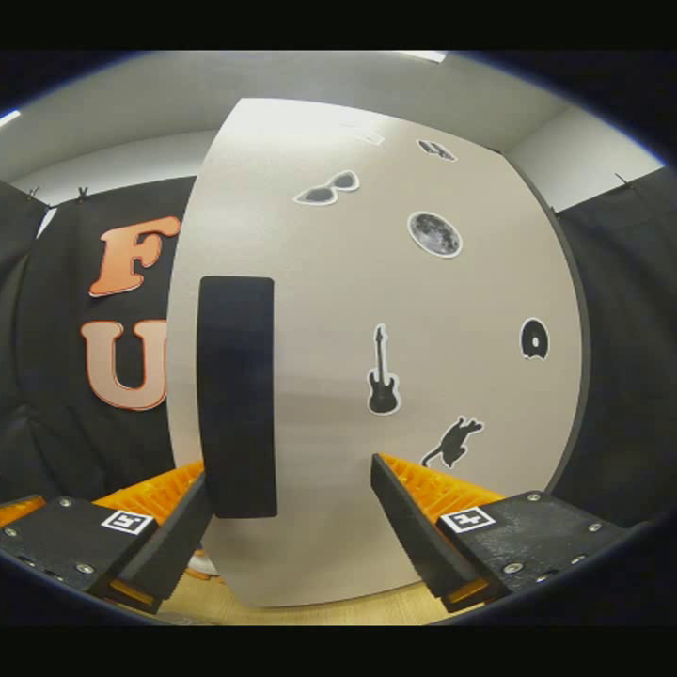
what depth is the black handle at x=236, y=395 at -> Depth: 12.1 cm.
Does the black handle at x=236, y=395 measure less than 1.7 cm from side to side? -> No
